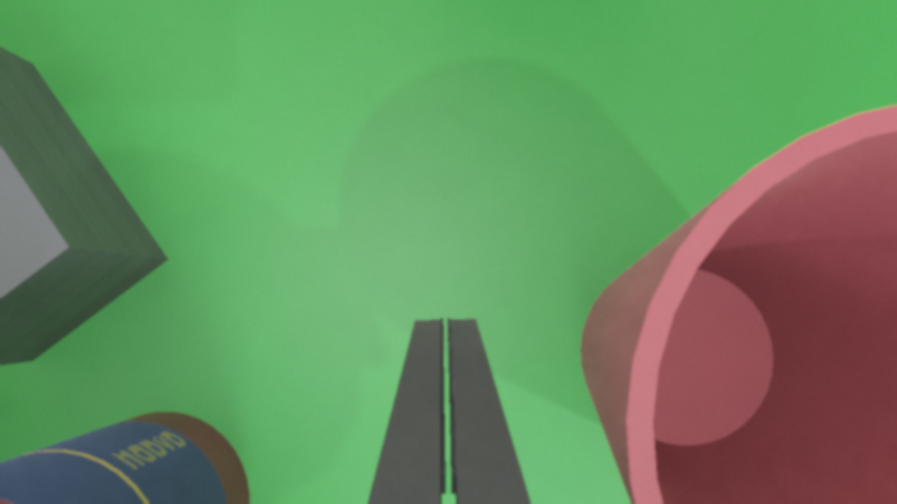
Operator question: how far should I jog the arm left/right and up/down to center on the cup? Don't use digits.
Right eighty-nine millimetres and down thirty-one millimetres
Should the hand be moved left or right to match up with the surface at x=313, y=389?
Left
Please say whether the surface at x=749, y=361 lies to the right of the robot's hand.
Yes
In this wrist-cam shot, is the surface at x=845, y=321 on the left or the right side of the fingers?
Right
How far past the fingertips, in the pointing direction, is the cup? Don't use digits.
Thirty-six millimetres
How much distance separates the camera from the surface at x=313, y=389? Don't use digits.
One hundred seventy-two millimetres
